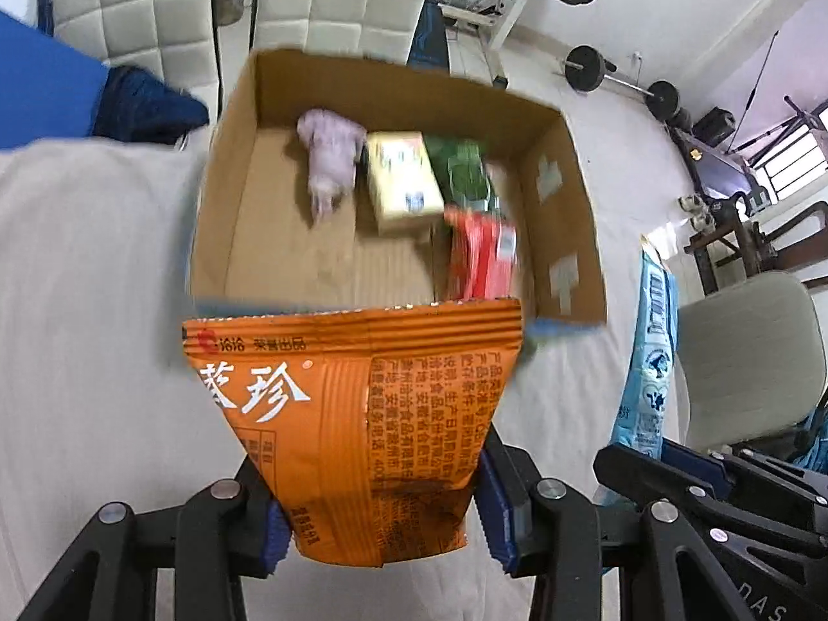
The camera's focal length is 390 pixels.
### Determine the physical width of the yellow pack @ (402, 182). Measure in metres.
0.066 m

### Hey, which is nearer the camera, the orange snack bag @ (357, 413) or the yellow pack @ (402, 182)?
The orange snack bag

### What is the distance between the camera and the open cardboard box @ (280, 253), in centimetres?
36.0 cm

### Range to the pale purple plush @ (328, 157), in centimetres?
35.4 cm

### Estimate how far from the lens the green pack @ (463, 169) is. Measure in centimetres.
38.4 cm

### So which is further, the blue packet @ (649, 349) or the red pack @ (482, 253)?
The red pack

